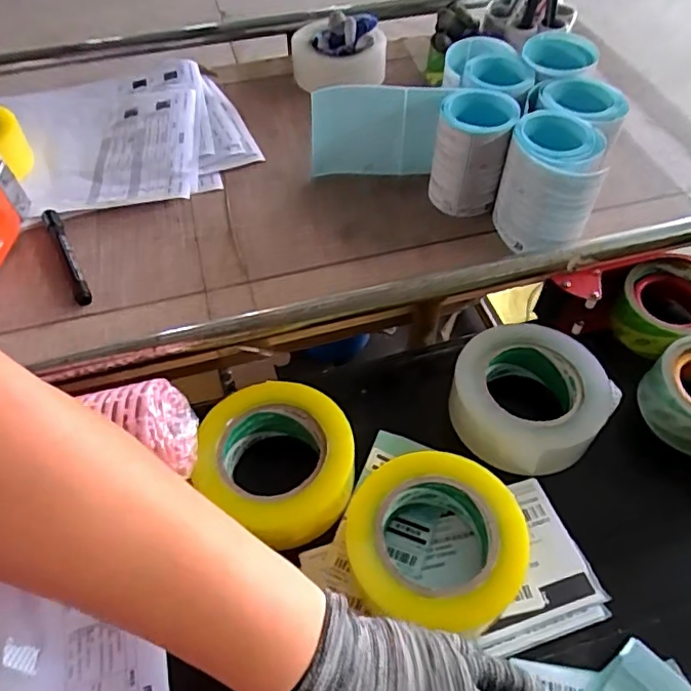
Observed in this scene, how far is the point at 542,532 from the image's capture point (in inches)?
17.27

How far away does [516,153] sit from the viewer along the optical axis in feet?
1.73

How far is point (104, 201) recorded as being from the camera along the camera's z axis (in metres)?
0.63

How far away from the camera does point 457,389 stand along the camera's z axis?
481mm

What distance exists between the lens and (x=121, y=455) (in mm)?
272

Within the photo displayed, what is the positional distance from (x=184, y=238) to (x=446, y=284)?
0.915 feet

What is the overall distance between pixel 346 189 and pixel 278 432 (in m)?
0.30

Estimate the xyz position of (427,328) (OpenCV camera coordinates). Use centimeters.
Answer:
(8.0, -1.7, 55.6)

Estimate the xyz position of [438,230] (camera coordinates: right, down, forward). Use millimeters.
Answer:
(98, -122, 604)

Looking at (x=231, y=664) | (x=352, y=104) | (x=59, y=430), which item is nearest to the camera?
(x=59, y=430)

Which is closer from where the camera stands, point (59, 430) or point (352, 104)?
point (59, 430)

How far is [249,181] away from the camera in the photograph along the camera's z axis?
0.66 m

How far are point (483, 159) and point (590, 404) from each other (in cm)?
25.5

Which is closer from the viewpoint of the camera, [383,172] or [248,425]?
[248,425]

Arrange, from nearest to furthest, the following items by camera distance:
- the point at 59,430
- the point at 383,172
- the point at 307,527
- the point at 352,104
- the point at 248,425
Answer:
1. the point at 59,430
2. the point at 307,527
3. the point at 248,425
4. the point at 352,104
5. the point at 383,172

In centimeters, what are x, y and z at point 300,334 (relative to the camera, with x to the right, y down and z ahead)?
(-4.2, -1.0, 53.3)

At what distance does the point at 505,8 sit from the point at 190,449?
0.71 m

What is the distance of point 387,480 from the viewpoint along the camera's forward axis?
0.42 meters

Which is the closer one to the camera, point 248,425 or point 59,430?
point 59,430

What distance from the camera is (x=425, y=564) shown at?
428 millimetres

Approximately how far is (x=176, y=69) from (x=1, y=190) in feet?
0.96

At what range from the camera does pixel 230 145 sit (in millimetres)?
677

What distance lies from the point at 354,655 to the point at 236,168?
538 millimetres
